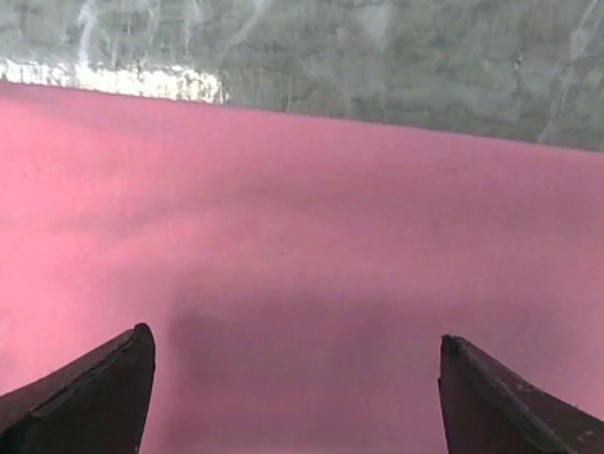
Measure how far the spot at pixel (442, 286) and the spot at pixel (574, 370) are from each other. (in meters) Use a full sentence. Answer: Between the spot at pixel (442, 286) and the spot at pixel (574, 370), the distance is 0.047 m.
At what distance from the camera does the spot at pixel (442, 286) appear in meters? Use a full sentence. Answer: The spot at pixel (442, 286) has a depth from the camera of 0.172 m.
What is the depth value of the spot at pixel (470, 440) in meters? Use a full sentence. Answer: The estimated depth of the spot at pixel (470, 440) from the camera is 0.117 m.
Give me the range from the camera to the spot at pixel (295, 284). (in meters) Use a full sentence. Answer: The spot at pixel (295, 284) is at a depth of 0.169 m.
